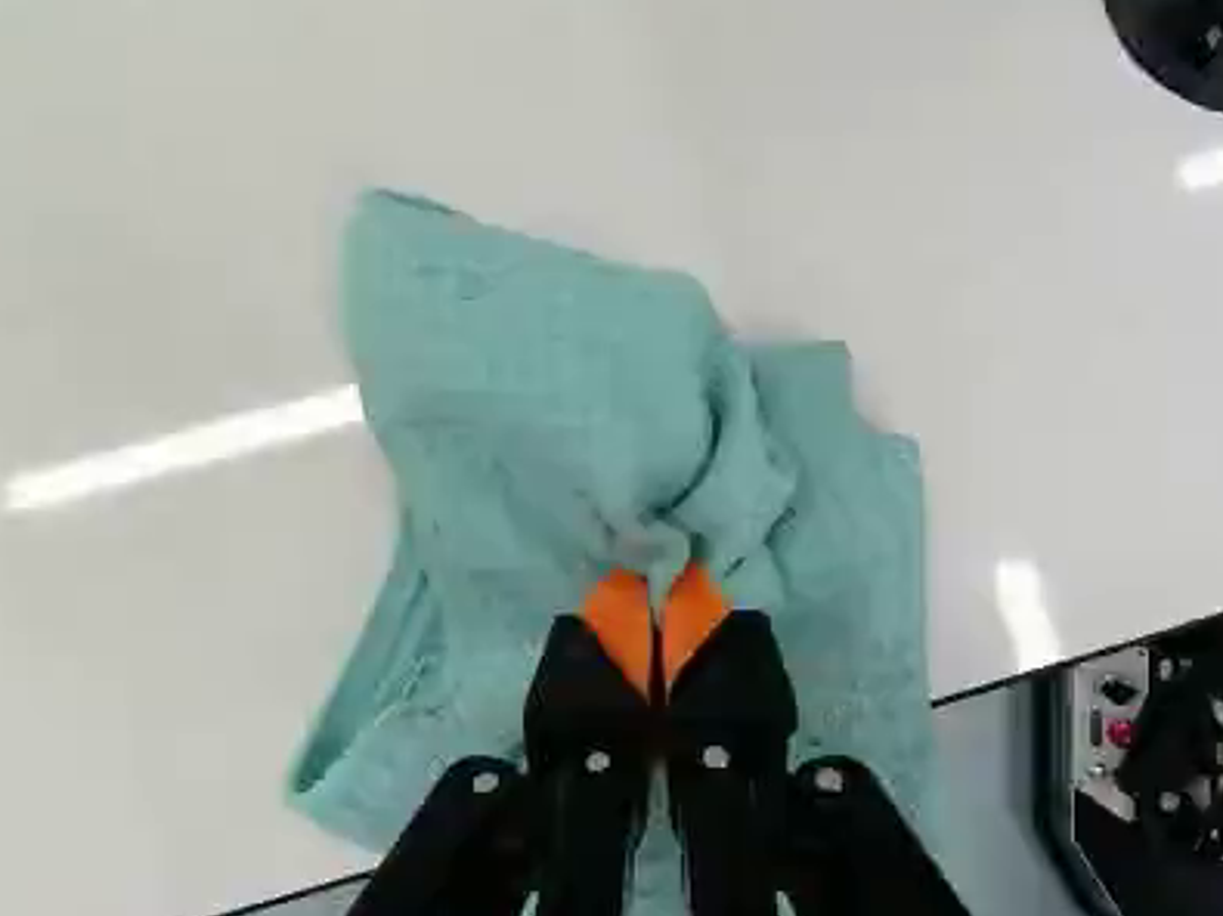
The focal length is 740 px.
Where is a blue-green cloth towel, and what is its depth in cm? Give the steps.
Location: (571, 419)
Opposite edges: (402, 519), (922, 510)
Span in the image = √((922 - 402)² + (519 - 510)²) = 520 px
True span ≈ 14.7 cm
Distance = focal length × true span / span in the image = 740 × 14.7 / 520 = 20.9 cm
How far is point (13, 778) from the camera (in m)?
0.22
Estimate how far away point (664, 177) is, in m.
0.23
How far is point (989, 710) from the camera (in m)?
0.97
